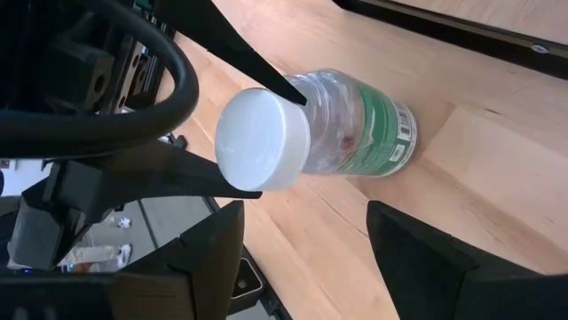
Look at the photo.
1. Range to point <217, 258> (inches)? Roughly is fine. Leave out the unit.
3
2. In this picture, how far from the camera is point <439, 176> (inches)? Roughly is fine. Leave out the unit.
8
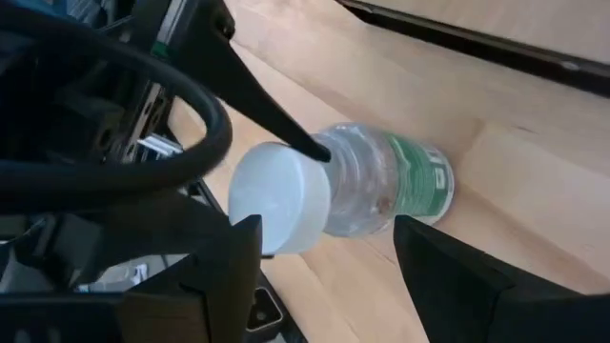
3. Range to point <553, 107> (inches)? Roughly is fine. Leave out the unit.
7
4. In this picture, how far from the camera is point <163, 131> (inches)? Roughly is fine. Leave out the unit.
24
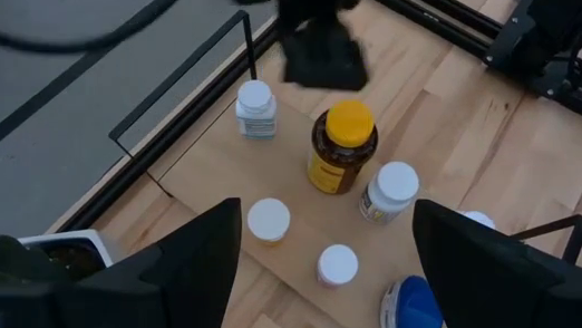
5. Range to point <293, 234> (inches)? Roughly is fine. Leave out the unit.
18
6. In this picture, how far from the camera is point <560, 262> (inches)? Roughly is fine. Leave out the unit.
3
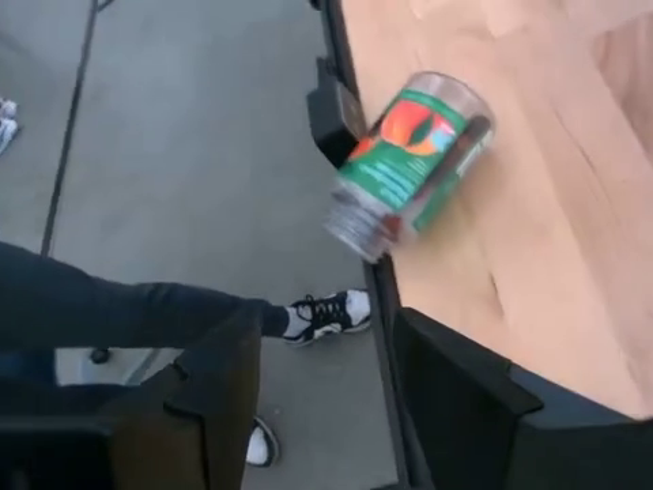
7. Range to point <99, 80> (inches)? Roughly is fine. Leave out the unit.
89
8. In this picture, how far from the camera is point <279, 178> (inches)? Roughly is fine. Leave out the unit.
57
